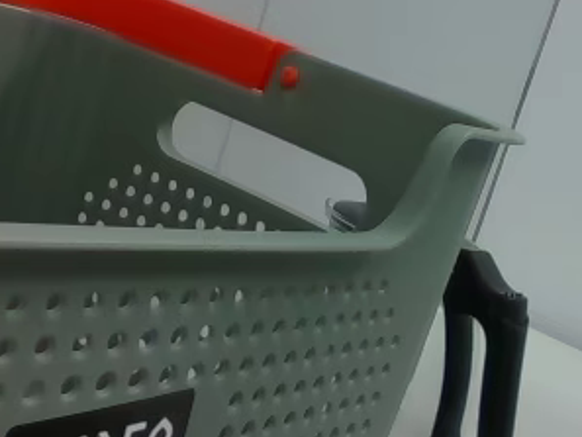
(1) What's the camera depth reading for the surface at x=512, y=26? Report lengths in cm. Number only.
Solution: 90.9
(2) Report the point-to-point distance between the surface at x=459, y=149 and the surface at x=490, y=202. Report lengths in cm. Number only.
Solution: 66.5
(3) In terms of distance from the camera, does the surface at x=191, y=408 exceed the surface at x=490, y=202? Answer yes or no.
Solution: No
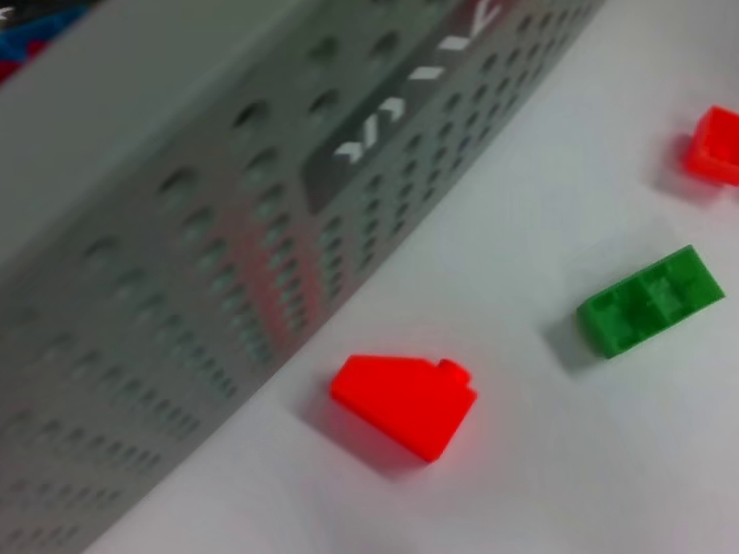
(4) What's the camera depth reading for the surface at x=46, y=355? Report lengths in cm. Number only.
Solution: 8.8
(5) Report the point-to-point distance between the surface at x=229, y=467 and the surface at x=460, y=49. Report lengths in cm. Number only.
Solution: 12.4
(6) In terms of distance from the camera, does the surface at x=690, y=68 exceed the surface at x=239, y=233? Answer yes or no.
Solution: Yes
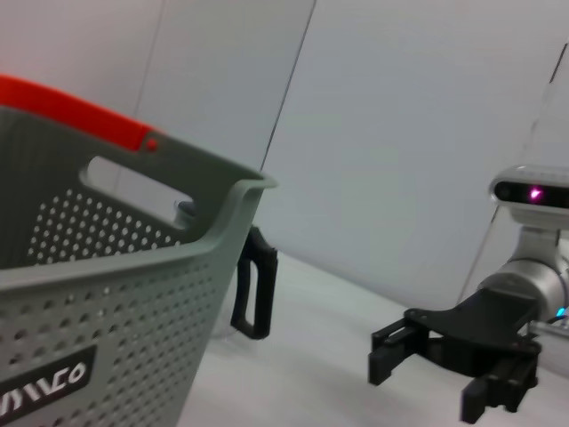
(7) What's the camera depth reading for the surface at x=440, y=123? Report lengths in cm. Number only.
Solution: 85.1
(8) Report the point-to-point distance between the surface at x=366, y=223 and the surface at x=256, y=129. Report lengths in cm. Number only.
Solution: 24.2
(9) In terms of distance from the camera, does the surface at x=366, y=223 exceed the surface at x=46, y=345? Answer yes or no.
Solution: Yes
